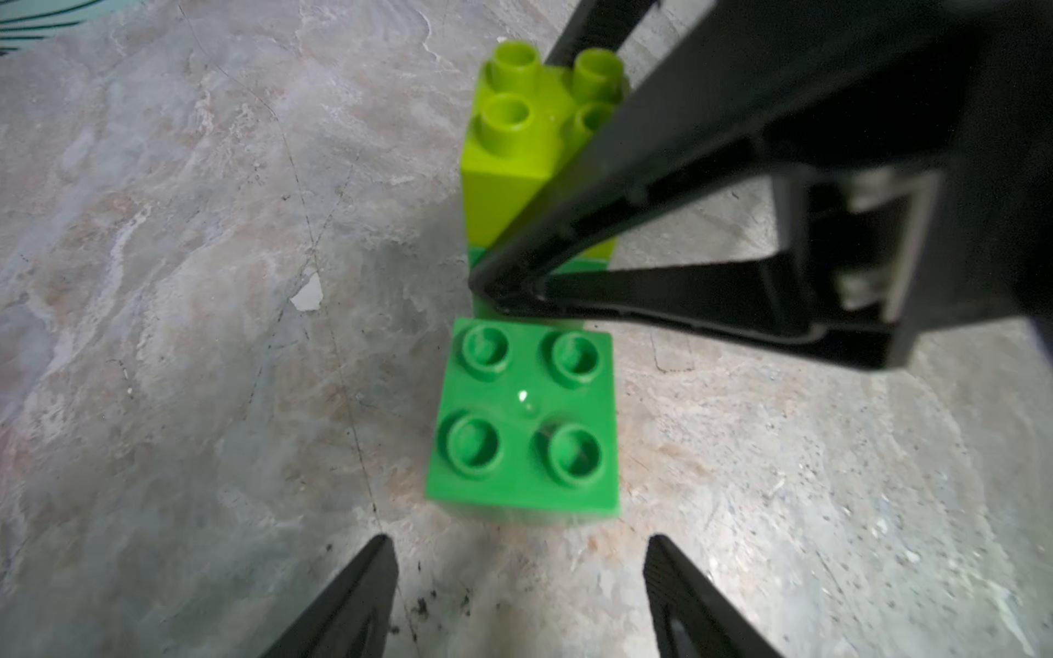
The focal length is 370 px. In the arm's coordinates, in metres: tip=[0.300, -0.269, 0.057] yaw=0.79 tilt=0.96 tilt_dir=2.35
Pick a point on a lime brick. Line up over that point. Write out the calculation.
Lime brick: pixel (508, 170)
Spot straight below the gripper: (517, 545)
Error right in the picture: about -0.003 m
Error up in the picture: about 0.051 m
Picture right, in the arm's axes = (cos(yaw), sin(yaw)) = (cos(0.79), sin(0.79)) = (0.704, 0.710)
Picture up, in the arm's axes = (-sin(yaw), cos(yaw)) = (-0.710, 0.704)
Move = error right * picture right + error up * picture up = -0.003 * (0.704, 0.710) + 0.051 * (-0.710, 0.704) = (-0.038, 0.034) m
Target = tip + move = (0.300, -0.269) + (-0.038, 0.034) = (0.262, -0.235) m
Distance to move = sqrt((-0.038)^2 + 0.034^2) = 0.051 m
Lined up already (within 0.02 m)? 0.051 >= 0.02, so no
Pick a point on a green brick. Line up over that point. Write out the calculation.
Green brick: pixel (523, 427)
Spot straight below the gripper: (517, 545)
Error right in the picture: about -0.001 m
Error up in the picture: about 0.015 m
Picture right, in the arm's axes = (cos(yaw), sin(yaw)) = (cos(0.79), sin(0.79)) = (0.704, 0.710)
Picture up, in the arm's axes = (-sin(yaw), cos(yaw)) = (-0.710, 0.704)
Move = error right * picture right + error up * picture up = -0.001 * (0.704, 0.710) + 0.015 * (-0.710, 0.704) = (-0.011, 0.010) m
Target = tip + move = (0.300, -0.269) + (-0.011, 0.010) = (0.289, -0.259) m
Distance to move = sqrt((-0.011)^2 + 0.010^2) = 0.015 m
Lined up already (within 0.02 m)? 0.015 < 0.02, so yes
